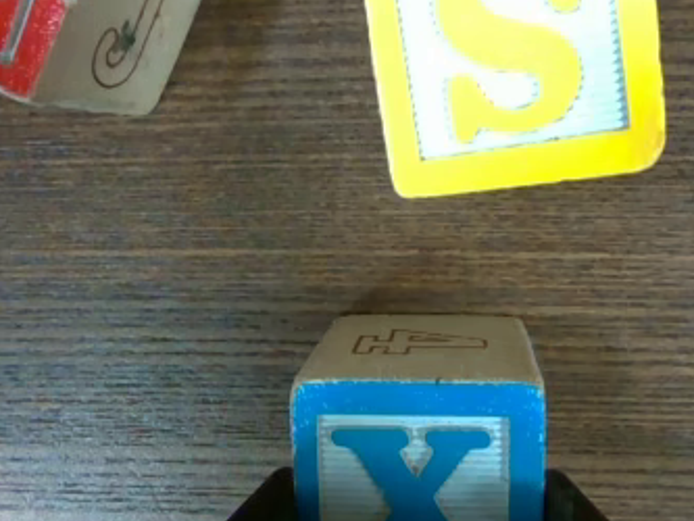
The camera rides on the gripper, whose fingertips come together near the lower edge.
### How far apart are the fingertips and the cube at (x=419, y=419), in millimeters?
My estimate: 22 mm.

